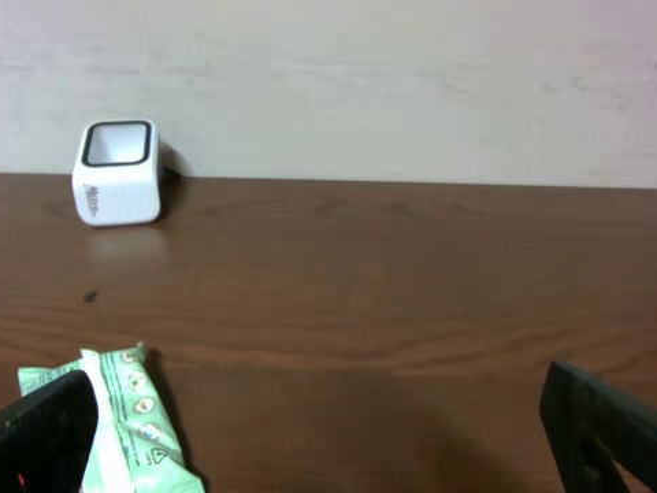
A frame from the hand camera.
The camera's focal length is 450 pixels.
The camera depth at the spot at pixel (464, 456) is 0.265 m.
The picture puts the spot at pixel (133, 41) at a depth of 0.523 m.
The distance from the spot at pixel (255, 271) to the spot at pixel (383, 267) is 0.124 m.
